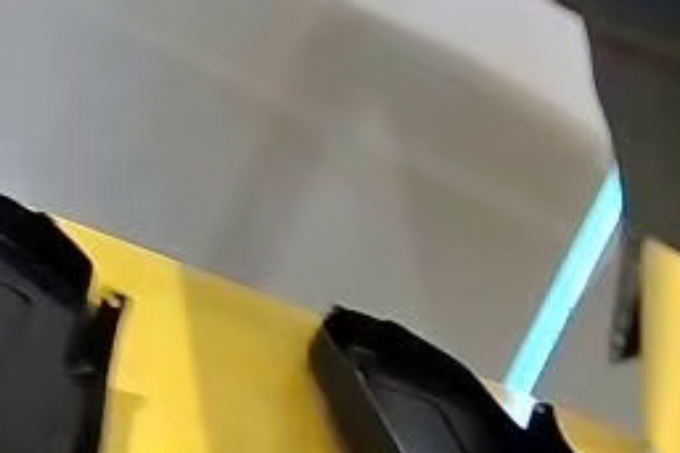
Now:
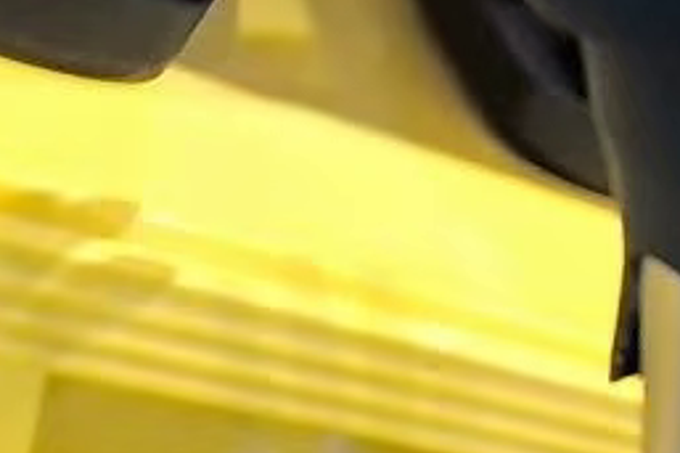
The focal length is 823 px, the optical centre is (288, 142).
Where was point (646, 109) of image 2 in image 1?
on the gripper
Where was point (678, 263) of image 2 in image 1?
on the gripper
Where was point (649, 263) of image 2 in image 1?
on the gripper
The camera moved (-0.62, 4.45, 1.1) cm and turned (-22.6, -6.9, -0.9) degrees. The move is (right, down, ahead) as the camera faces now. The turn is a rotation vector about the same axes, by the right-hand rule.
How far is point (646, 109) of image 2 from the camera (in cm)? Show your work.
Same point in image 1: it moves with the camera, so can't triangulate
Estimated depth ≈ 6.3 cm
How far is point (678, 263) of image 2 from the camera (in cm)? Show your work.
Same point in image 1: it moves with the camera, so can't triangulate
Estimated depth ≈ 6.7 cm
